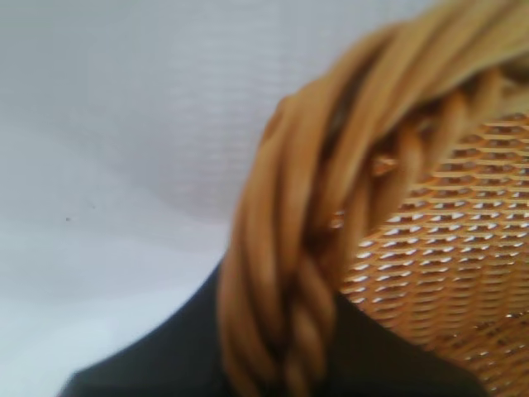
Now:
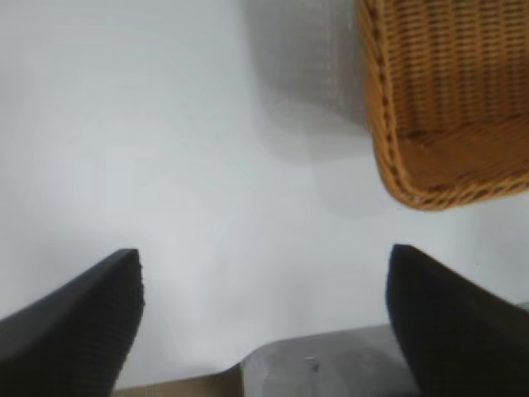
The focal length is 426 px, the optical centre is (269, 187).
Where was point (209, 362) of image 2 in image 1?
out of view
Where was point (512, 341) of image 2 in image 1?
on the gripper
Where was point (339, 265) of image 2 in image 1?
out of view
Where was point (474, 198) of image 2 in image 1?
out of view
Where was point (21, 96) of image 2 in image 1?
out of view
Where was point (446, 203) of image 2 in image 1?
out of view
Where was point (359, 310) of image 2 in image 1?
out of view
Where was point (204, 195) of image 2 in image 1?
out of view
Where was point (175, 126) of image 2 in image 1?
out of view
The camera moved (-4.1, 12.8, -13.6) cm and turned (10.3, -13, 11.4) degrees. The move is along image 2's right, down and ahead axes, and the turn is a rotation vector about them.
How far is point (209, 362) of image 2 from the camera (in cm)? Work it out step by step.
In image 1: out of view, so can't triangulate
Depth ≈ 37.2 cm
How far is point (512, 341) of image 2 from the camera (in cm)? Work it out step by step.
In image 1: it moves with the camera, so can't triangulate
Depth ≈ 7.0 cm
